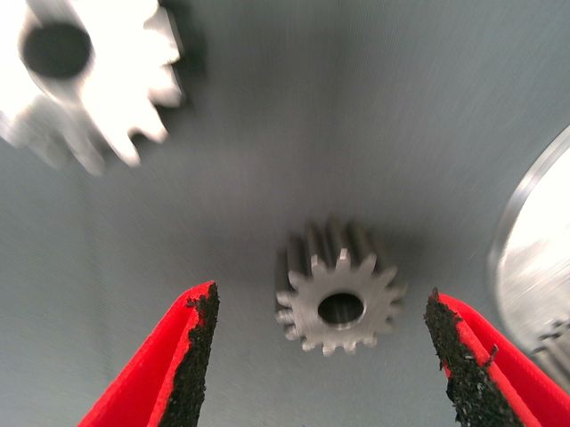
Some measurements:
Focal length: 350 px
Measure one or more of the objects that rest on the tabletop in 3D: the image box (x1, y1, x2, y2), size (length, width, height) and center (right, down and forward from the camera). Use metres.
- small metal gear: [276, 219, 406, 356], [0.042, 0.039, 0.025], [0.018, 0.026, 0.125] m

